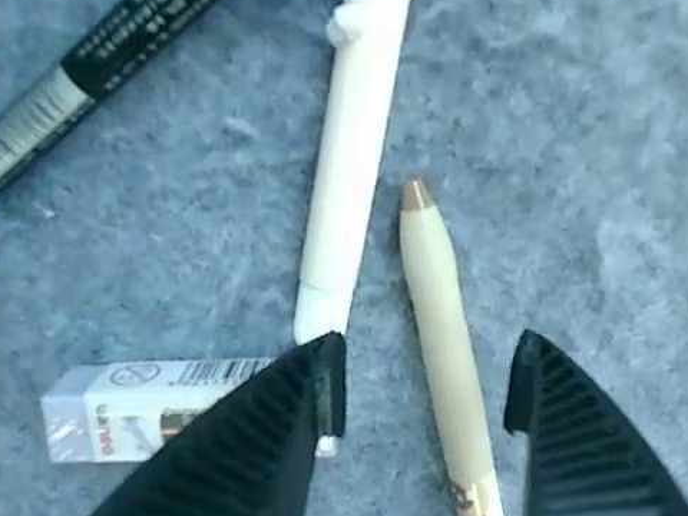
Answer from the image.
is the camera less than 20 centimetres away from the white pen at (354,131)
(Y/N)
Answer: Y.
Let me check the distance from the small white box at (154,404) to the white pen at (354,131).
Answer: 6.8 centimetres.
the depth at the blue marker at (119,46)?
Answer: 11.7 centimetres.
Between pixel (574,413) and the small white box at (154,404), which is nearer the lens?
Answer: Pixel (574,413).
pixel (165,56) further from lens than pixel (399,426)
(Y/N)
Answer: N.
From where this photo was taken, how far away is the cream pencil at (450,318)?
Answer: 13.7 centimetres.
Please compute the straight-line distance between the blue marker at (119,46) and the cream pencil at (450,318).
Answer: 8.3 centimetres.
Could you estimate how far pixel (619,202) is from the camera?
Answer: 13.4 centimetres.
